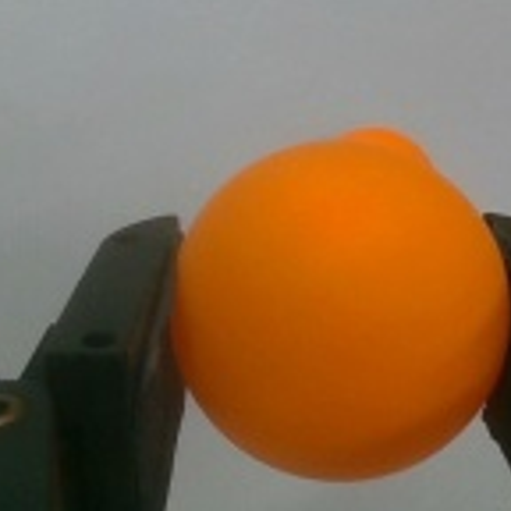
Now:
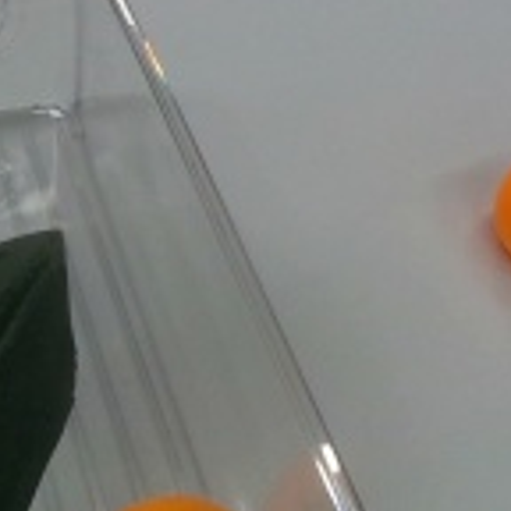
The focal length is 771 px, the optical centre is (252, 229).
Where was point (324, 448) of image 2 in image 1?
hidden
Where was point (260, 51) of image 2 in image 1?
[64, 47]
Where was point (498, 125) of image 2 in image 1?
[319, 106]
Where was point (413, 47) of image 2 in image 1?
[230, 30]
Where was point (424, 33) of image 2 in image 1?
[242, 14]
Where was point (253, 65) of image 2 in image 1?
[56, 63]
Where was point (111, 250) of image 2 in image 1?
out of view
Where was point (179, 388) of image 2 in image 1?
out of view
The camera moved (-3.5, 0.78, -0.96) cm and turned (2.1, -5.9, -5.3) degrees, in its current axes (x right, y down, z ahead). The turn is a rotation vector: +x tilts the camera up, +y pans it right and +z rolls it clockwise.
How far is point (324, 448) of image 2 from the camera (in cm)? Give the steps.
Same point in image 1: hidden, so can't triangulate
Depth by eye ≈ 19.7 cm
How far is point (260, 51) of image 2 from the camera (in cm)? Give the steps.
Same point in image 1: (64, 47)
Lens distortion: small
Corrected for the turn = (64, 47) rotated by (-2.1, 5.9, 5.3) degrees = (163, 67)
Parallax in x = 163 - 260 = -97 px
Pixels from centre = 163 - 252 = -89 px
Depth = (focal length * move right - pixels from centre * move ahead) / parallax = (771 * (-3.5) - (-89) * (-0.96)) / (-97) = (-2698.5 - 85.44) / (-97) = -2783.94 / (-97) = 28.7 cm
